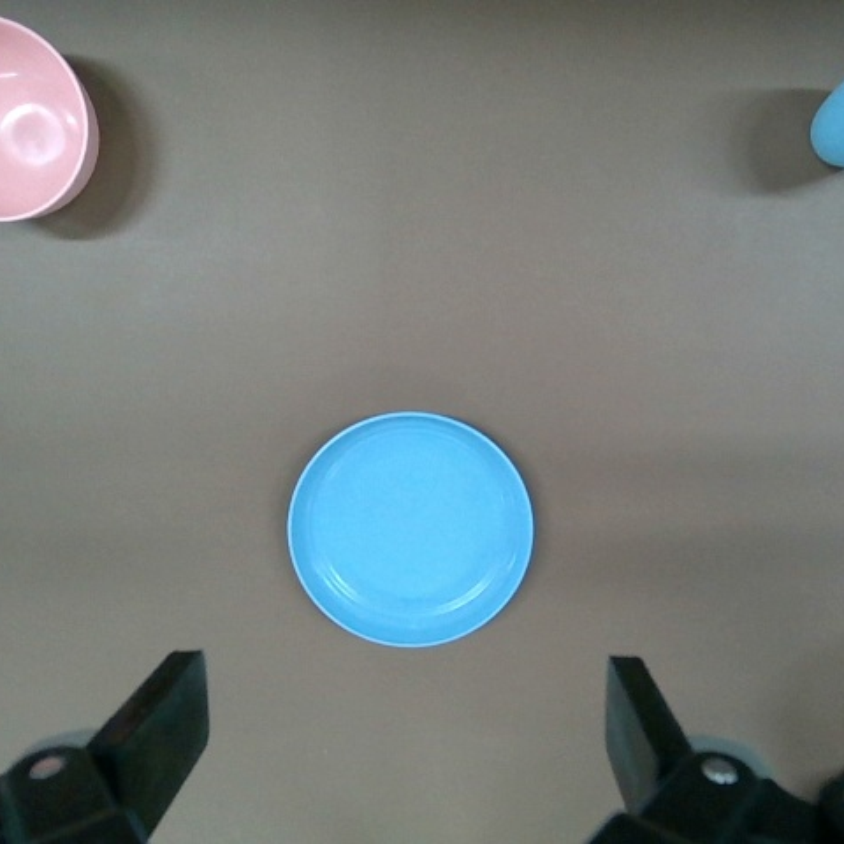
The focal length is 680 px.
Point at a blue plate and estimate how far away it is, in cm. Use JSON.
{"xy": [408, 509], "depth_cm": 56.7}
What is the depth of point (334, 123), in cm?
52.0
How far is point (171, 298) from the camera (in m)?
0.54
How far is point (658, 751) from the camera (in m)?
0.11
